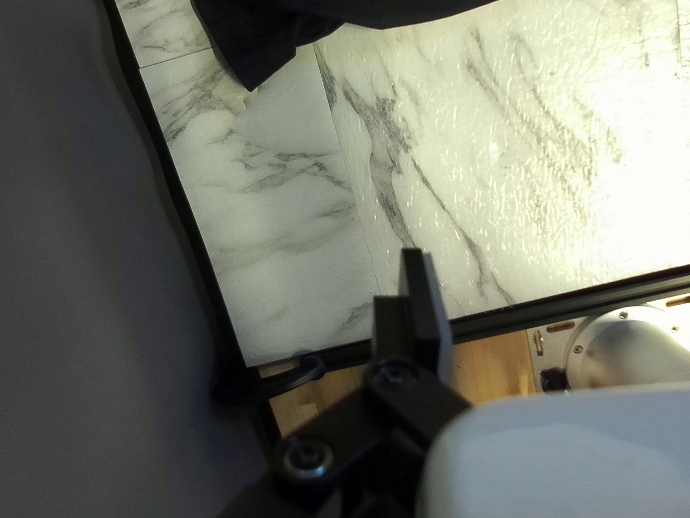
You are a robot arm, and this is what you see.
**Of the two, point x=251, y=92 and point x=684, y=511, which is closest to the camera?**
Point x=684, y=511

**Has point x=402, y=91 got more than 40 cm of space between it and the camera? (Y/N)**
Y

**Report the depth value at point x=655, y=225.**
53.0 cm

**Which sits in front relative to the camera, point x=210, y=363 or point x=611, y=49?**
Point x=611, y=49

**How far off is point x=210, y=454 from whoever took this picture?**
52.9 cm

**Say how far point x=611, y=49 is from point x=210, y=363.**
47.2 cm

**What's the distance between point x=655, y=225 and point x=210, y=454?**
47.6 cm

